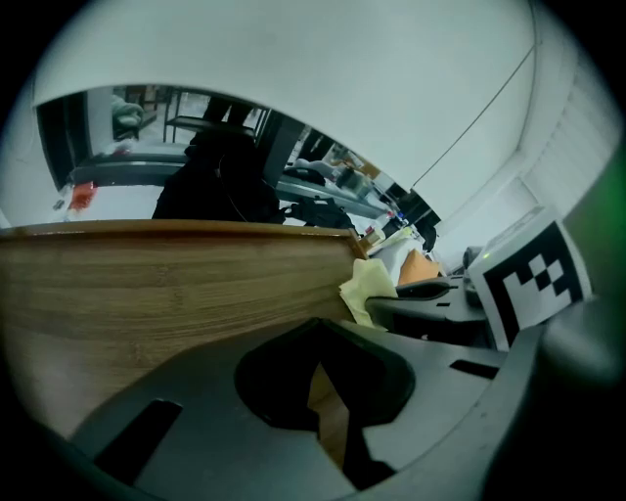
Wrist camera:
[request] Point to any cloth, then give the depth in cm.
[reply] (367,290), 16.5 centimeters
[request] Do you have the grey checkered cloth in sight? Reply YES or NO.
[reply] NO
